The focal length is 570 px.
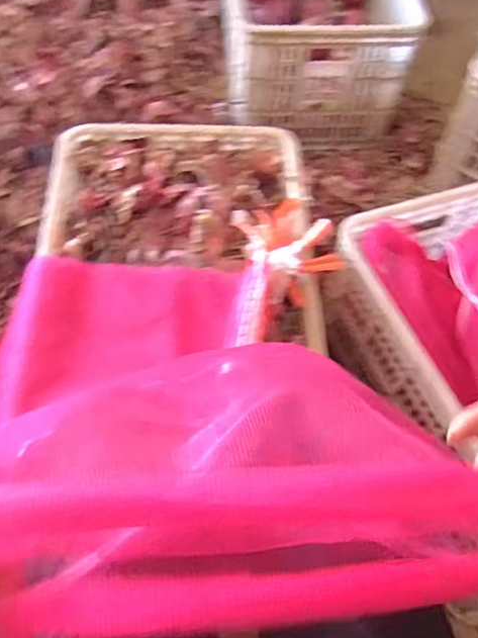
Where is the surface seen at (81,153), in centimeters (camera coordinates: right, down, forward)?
(-24.3, -25.5, 86.6)

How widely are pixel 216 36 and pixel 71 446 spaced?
1.286 meters

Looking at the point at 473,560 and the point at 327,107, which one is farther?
the point at 327,107

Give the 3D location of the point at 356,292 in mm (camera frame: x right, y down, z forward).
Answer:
(164, -37, 796)

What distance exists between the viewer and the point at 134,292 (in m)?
0.707

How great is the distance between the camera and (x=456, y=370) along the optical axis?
2.244ft

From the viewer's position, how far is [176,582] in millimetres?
333

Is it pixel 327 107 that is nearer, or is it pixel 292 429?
pixel 292 429

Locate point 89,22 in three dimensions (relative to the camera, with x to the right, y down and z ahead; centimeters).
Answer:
(-36.6, -72.3, 137.5)

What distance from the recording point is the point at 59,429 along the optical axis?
0.455 metres

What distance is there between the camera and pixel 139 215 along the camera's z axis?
0.790m

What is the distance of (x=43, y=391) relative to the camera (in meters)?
0.629

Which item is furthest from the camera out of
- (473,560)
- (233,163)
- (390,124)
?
(390,124)

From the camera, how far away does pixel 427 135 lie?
1.285 m

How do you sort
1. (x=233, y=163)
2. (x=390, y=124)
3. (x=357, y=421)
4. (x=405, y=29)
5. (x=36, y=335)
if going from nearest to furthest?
(x=357, y=421) → (x=36, y=335) → (x=233, y=163) → (x=405, y=29) → (x=390, y=124)

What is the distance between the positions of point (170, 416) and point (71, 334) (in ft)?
0.884

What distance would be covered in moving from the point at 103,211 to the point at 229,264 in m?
0.208

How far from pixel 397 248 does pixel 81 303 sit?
0.415m

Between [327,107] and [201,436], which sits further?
[327,107]

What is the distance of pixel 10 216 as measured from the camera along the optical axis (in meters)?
0.927

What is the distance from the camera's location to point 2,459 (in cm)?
40.5

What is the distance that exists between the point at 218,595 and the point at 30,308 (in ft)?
1.492

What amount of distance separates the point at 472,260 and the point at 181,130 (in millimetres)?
490
